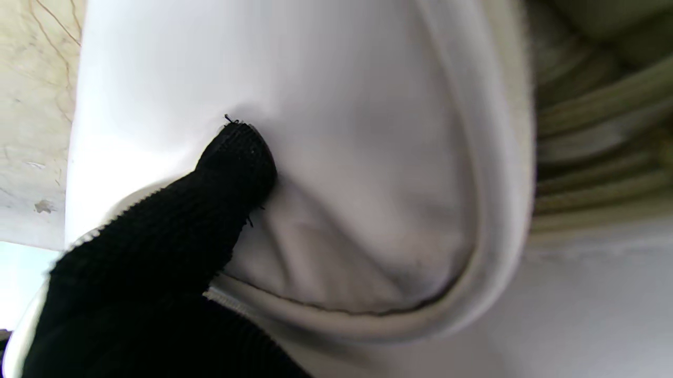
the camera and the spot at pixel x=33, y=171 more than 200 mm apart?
yep

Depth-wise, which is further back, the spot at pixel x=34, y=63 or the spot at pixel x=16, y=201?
the spot at pixel x=16, y=201

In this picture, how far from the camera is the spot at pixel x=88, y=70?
136 mm

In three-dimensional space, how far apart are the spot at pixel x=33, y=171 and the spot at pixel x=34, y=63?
186 mm

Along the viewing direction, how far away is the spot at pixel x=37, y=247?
685 mm

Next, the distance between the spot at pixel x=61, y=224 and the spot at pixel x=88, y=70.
452 mm

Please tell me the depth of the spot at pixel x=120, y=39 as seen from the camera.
118 mm

